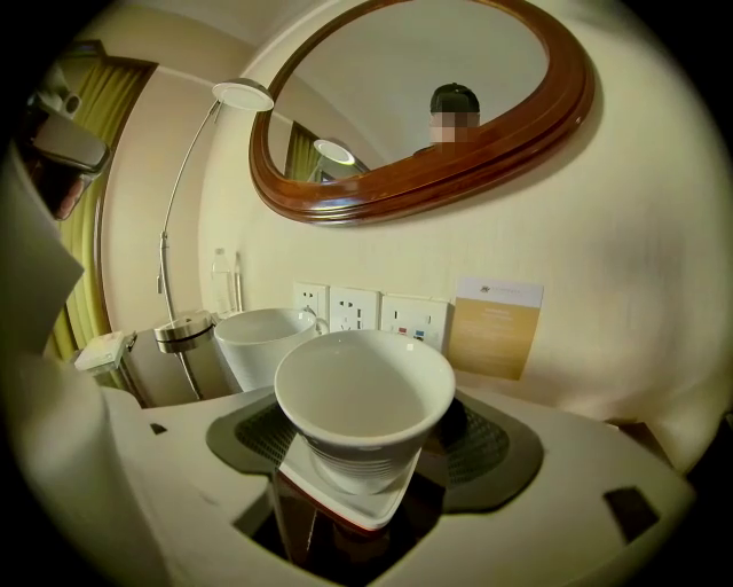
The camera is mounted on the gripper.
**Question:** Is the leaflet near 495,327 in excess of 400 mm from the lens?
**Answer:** no

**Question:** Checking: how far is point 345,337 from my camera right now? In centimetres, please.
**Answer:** 9.5

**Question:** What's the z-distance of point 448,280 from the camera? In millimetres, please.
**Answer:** 194

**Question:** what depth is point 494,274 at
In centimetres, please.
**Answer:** 16.8

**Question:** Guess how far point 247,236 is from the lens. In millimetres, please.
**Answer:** 420

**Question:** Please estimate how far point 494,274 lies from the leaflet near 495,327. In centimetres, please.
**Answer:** 6.1

